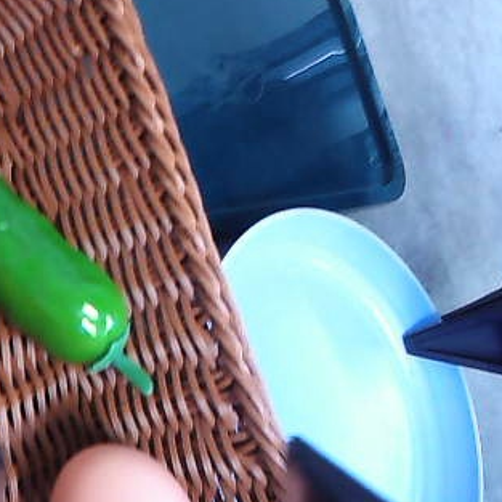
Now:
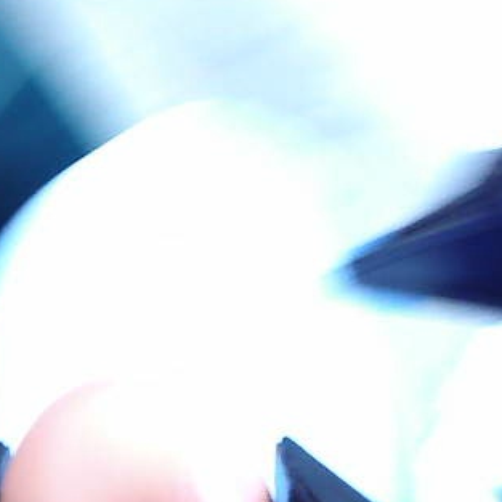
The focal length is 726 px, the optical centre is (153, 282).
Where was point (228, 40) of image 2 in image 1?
[475, 120]
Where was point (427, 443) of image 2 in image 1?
out of view
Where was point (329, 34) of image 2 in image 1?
out of view
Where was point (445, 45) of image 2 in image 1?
out of view
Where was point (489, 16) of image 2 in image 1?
out of view
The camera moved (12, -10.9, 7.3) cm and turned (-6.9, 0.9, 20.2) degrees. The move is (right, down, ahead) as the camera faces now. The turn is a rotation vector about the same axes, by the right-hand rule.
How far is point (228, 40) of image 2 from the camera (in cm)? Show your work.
In image 1: (475, 120)
Lens distortion: small
Corrected for the turn = (475, 120) rotated by (6.9, -0.9, -20.2) degrees = (382, -77)
Shift in x = 382 - 228 = 154 px
Pixels from centre = 382 - 153 = 229 px
Depth = (focal length * move right - pixels from centre * move ahead) / shift = (726 * 12 - 229 * 7.3) / 154 = (8712 - 1671.7) / 154 = 7040.3 / 154 = 45.7 cm
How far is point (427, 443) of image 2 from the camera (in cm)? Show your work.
In image 1: out of view, so can't triangulate
Depth by eye ~ 42.0 cm
